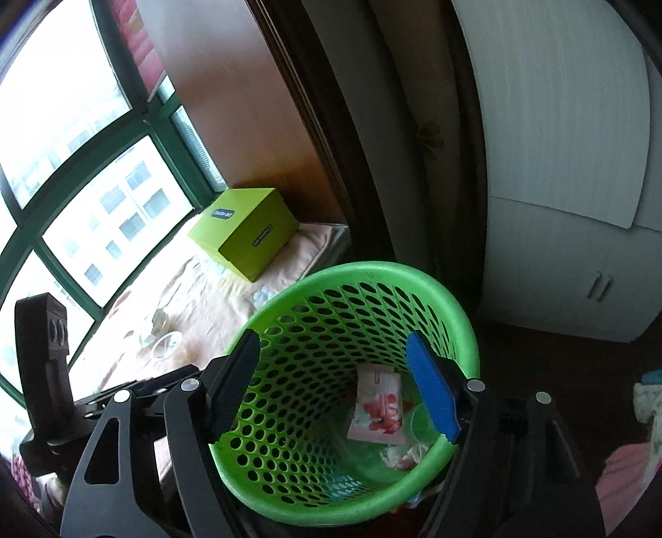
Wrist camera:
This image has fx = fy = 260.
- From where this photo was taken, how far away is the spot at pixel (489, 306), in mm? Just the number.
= 683
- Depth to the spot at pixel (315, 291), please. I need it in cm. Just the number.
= 31.5
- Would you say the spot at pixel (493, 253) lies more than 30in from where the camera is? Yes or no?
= no
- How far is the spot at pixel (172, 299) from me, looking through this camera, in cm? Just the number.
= 49.2
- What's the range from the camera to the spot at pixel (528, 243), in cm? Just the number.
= 45.4
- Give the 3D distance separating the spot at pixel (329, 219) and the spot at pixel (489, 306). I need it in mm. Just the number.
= 586
